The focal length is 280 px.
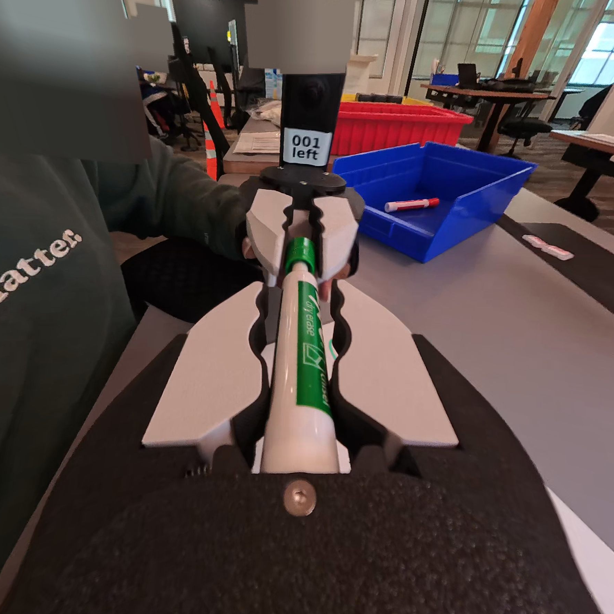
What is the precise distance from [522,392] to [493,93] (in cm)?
334.7

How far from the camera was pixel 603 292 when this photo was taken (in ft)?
1.253

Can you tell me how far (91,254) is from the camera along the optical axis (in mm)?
232

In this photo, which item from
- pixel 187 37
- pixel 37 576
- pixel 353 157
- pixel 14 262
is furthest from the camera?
pixel 187 37

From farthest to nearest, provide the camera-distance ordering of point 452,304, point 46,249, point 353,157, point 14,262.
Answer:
point 353,157 → point 452,304 → point 46,249 → point 14,262

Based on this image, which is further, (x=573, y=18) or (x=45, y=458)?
(x=573, y=18)

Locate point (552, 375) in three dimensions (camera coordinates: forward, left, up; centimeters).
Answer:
(27.3, -23.5, -6.5)

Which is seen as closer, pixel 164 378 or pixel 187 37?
pixel 164 378

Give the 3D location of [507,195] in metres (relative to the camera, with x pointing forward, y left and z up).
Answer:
(0.475, -0.338, 0.188)

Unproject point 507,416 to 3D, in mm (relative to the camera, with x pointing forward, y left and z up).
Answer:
(238, -167, -91)

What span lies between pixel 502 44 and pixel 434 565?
24.893ft

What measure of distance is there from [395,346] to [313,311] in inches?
1.23

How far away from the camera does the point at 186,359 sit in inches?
3.26

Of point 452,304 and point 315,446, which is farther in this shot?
point 452,304

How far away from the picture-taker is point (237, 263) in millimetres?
363

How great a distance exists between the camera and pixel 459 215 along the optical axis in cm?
37.5

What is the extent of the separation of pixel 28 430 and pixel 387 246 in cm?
45.0

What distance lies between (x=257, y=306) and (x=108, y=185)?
32.9 cm

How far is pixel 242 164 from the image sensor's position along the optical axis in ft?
2.272

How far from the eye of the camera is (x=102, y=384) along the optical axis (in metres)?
0.243

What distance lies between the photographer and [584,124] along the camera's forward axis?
3.902 metres

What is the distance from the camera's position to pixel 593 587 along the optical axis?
0.532 feet

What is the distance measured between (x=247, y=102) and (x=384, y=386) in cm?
331.6
